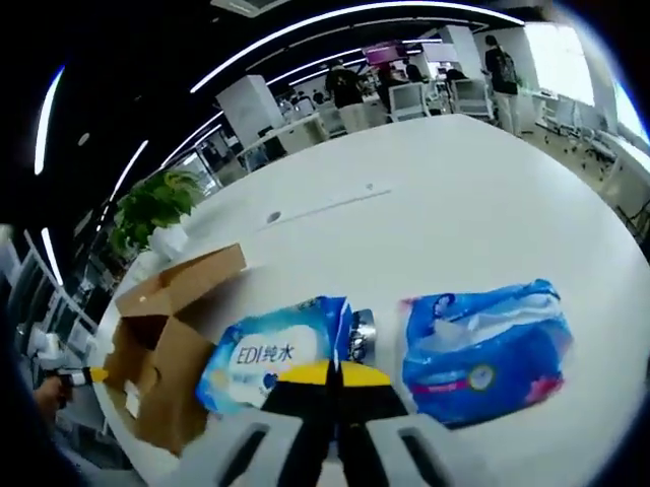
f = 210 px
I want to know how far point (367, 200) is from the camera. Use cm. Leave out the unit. 37.0
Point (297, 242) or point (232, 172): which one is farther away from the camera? point (232, 172)
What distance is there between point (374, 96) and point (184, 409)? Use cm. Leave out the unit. 332.4
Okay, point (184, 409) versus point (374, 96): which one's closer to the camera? point (184, 409)
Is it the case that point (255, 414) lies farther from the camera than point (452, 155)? Nope.
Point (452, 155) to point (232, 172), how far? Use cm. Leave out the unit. 568.3
